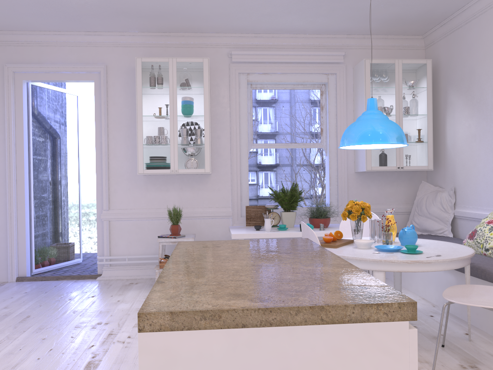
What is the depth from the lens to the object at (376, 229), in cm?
344.6
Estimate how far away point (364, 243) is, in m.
3.162
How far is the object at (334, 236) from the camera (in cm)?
339.9
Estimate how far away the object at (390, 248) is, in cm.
304.9
